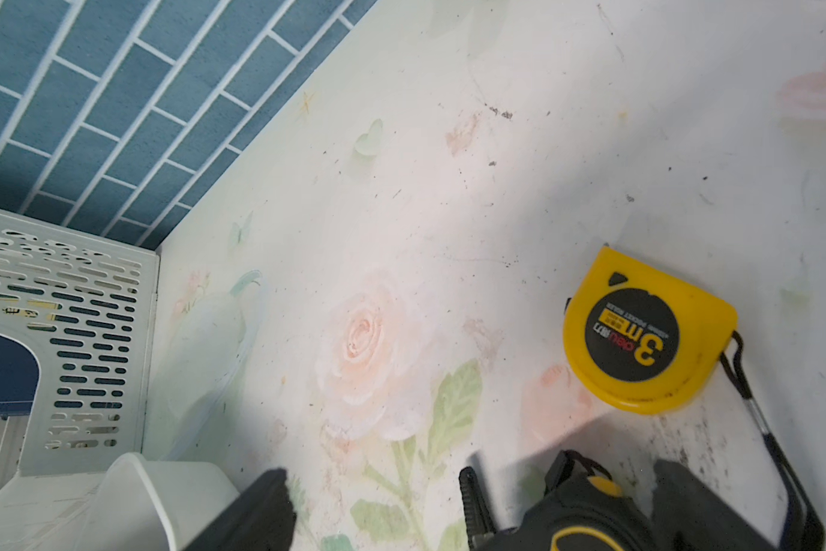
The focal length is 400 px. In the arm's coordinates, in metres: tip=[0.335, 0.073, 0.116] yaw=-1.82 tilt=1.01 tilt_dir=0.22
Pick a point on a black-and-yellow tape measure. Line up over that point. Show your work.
Black-and-yellow tape measure: at (570, 550)
Where the gripper would land: (598, 461)
Error right in the picture ≈ -0.007 m
Error up in the picture ≈ -0.026 m
Picture right, in the arm's axes = (cos(yaw), sin(yaw)) = (cos(-1.82), sin(-1.82)) = (-0.247, -0.969)
Picture up, in the arm's axes = (-sin(yaw), cos(yaw)) = (0.969, -0.247)
Move = error right × picture right + error up × picture up = -0.007 × (-0.247, -0.969) + (-0.026) × (0.969, -0.247) = (-0.023, 0.013) m
Target = tip + move = (0.335, 0.073) + (-0.023, 0.013) = (0.312, 0.086) m
Distance to move = √((-0.023)² + 0.013²) = 0.026 m
Already lined up (within 0.02 m)? 0.026 ≥ 0.02, so no
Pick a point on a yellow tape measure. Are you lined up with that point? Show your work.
Yellow tape measure: at (642, 332)
Where the gripper would land: (598, 461)
Error right in the picture ≈ 0.027 m
Error up in the picture ≈ 0.044 m
Picture right, in the arm's axes = (cos(yaw), sin(yaw)) = (cos(-1.82), sin(-1.82)) = (-0.247, -0.969)
Picture up, in the arm's axes = (-sin(yaw), cos(yaw)) = (0.969, -0.247)
Move = error right × picture right + error up × picture up = 0.027 × (-0.247, -0.969) + 0.044 × (0.969, -0.247) = (0.036, -0.037) m
Target = tip + move = (0.335, 0.073) + (0.036, -0.037) = (0.371, 0.036) m
Distance to move = √(0.036² + (-0.037)²) = 0.052 m
Lined up (within 0.02 m)? 0.052 ≥ 0.02, so no
